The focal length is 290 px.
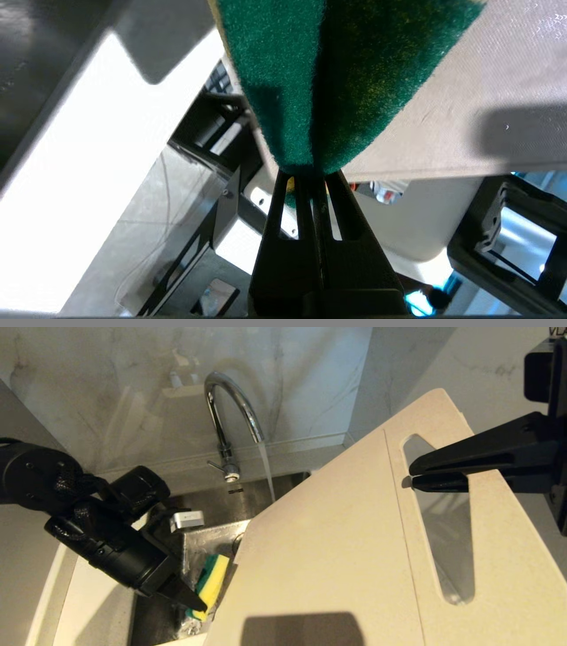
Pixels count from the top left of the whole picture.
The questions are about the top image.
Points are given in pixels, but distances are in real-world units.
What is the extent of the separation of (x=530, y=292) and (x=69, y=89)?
40.8 centimetres

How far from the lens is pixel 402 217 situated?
27.4 centimetres

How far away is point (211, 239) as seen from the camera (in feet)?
1.201

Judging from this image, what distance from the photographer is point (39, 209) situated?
8.83 inches

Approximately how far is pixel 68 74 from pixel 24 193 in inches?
3.71

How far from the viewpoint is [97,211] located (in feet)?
0.841

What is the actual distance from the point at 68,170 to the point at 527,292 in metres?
0.398

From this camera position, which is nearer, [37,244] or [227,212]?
[37,244]

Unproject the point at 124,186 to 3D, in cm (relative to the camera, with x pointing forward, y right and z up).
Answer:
(26.6, -14.8, -2.1)

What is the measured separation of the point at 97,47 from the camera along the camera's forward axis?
0.696 feet

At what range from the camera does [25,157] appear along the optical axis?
0.206 metres

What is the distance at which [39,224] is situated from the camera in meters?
0.228

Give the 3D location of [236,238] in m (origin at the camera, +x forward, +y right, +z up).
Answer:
(0.373, -0.061, -0.096)

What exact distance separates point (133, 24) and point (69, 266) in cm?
21.8

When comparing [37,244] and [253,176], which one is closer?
[37,244]

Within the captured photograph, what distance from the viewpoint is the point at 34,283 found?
0.243 metres

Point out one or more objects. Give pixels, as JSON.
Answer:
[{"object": "board", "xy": [465, 111]}]
